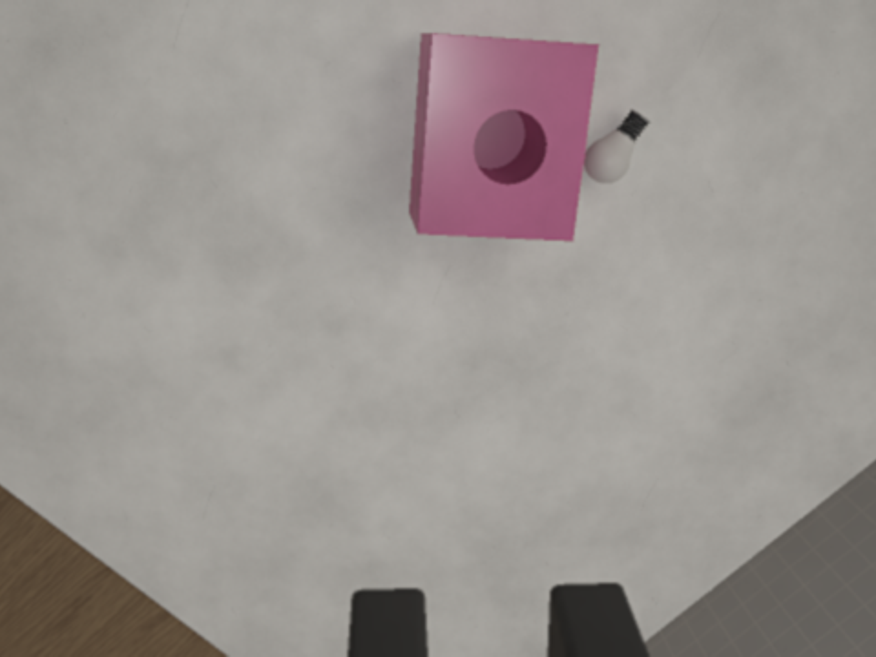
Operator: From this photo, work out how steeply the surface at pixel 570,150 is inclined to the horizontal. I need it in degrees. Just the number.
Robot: 0
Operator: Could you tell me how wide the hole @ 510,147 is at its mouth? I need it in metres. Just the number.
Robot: 0.037
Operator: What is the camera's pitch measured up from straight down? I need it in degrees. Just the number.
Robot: 20
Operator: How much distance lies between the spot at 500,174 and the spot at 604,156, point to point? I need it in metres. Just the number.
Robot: 0.058
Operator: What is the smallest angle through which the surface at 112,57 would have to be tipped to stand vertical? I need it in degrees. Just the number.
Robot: 90
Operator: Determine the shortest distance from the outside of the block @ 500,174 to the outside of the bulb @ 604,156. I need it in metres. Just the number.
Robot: 0.013
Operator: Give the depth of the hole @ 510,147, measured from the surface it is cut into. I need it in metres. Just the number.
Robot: 0.055
